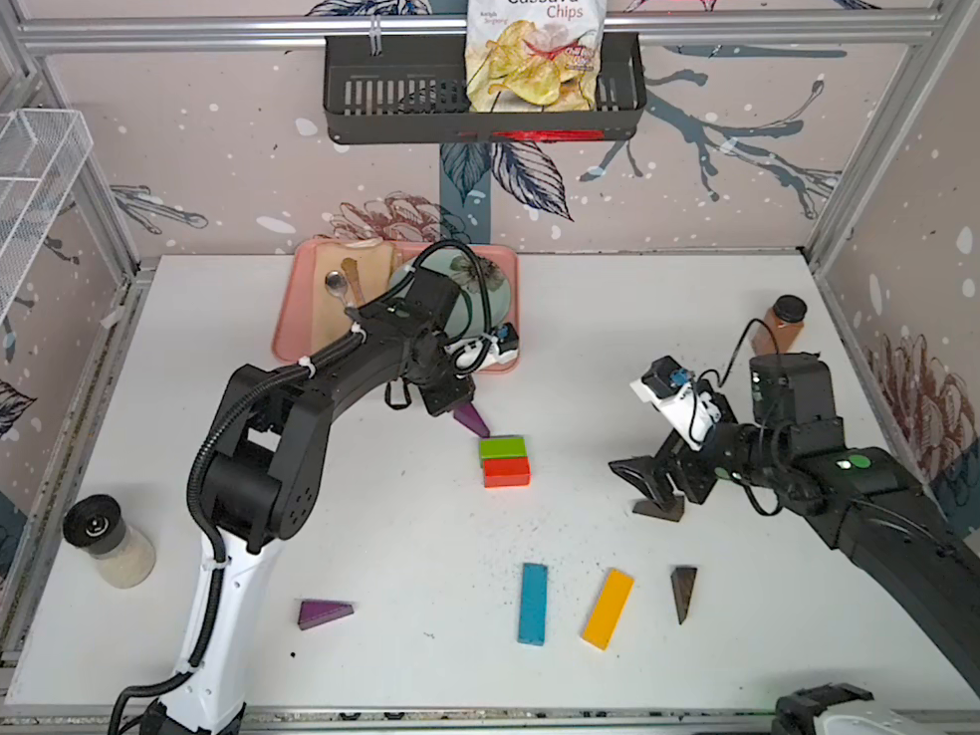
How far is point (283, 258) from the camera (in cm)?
125.4
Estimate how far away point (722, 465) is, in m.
0.70
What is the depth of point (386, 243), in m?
1.24
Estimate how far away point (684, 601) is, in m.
0.84
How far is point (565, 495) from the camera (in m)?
0.95
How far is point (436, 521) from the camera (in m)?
0.94
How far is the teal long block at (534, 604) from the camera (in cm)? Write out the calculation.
Edges: (534, 562), (534, 645)
Physical size: about 9.4 cm
Size in the image = 645 - 562 = 83 px
Focal length: about 720 px
Depth = focal length * physical size / size in the image = 720 * 9.4 / 83 = 81.5 cm
